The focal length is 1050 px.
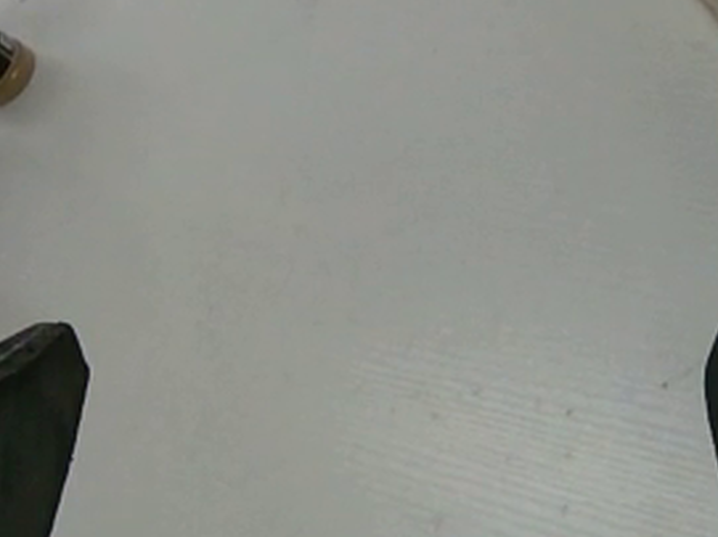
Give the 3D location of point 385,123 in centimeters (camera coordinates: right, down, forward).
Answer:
(1.2, -6.5, 46.4)

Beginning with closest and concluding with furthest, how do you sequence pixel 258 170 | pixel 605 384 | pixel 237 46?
pixel 605 384, pixel 258 170, pixel 237 46

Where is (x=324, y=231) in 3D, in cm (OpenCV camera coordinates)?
(-1.5, -1.7, 45.6)

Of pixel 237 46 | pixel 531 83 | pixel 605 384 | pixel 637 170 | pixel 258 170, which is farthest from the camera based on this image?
pixel 237 46

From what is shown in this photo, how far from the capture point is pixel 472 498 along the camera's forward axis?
38.5cm

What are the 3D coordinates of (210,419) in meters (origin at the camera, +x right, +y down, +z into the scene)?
(-0.062, 0.063, 0.445)

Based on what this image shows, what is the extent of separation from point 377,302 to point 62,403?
0.955 feet

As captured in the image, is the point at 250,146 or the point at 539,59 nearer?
the point at 539,59

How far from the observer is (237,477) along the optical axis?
16.88 inches

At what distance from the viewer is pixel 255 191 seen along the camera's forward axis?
0.480 meters

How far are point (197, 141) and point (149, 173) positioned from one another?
0.029m

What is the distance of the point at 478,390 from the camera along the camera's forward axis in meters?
0.399

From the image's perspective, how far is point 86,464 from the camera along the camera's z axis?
46.1cm

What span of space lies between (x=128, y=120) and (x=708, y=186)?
29.0 cm

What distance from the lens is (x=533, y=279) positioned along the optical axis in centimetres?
40.7

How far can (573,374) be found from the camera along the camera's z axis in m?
0.386

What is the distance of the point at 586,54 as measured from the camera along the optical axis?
17.10 inches

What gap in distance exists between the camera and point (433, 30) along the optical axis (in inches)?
18.60

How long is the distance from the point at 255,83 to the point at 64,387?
1.231 ft

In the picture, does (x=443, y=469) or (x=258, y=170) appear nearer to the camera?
(x=443, y=469)

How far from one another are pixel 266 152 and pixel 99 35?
14.6 cm

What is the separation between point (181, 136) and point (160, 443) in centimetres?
15.2

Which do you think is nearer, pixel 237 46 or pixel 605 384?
pixel 605 384
